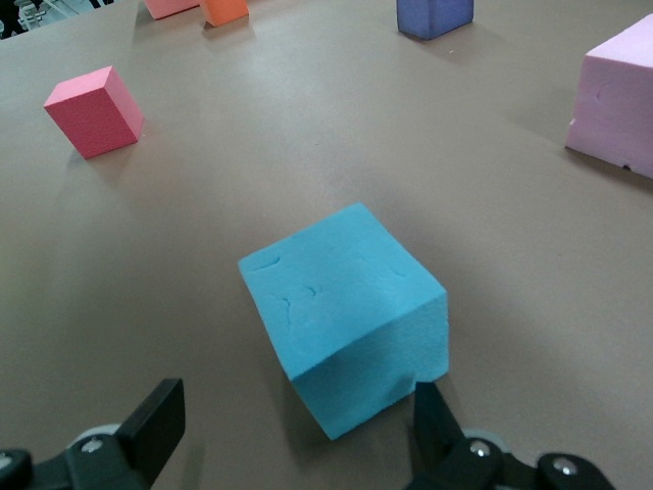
Looking at the gripper, is the blue block @ (424, 19) off to its left or its right? Reply in plain English.
Going by the photo, right.
how far in front of the tool tip is the blue block @ (424, 19), along the approach
Reply in plain English.
Estimated 284 millimetres.
